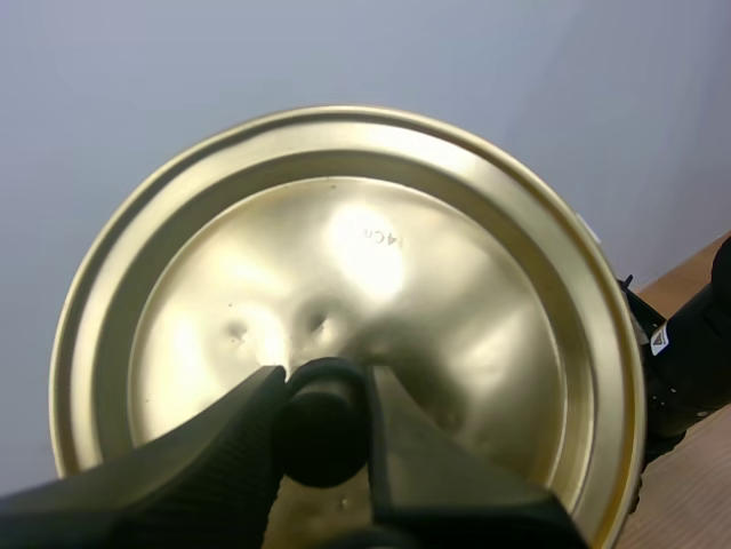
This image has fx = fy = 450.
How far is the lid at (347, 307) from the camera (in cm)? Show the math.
Physical size ~ 16.6 cm
Edge pixels: (78, 272), (635, 346)
Apparent size = sqrt((635 - 78)**2 + (346 - 272)**2) = 562 px
Distance from the camera = focal length * physical size / apparent size = 450 * 16.6 / 562 = 13.3 cm
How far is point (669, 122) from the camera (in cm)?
53.3
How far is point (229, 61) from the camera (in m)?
0.321
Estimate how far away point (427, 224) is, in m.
0.139
